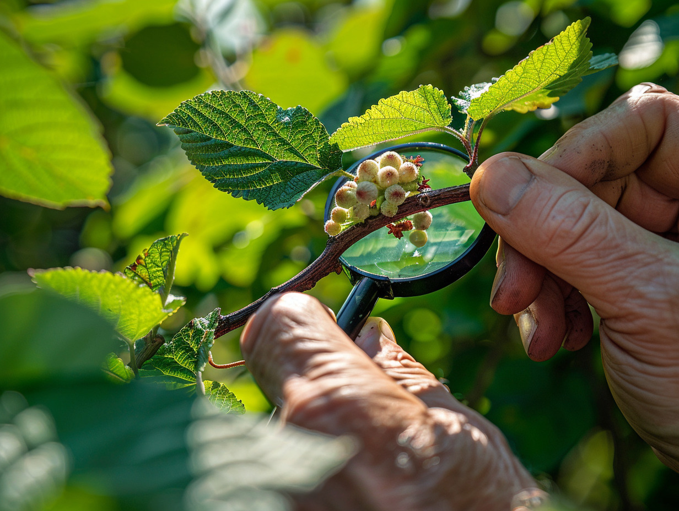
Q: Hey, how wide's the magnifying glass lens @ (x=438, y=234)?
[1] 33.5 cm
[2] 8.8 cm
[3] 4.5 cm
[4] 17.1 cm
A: 3
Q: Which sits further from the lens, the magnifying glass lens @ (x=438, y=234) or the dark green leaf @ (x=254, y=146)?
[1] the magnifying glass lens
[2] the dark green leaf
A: 1
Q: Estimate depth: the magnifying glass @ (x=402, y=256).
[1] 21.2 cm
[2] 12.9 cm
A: 1
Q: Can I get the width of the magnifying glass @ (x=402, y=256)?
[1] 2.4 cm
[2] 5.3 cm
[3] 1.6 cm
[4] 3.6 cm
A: 2
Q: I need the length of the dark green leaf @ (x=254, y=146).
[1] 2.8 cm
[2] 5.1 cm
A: 2
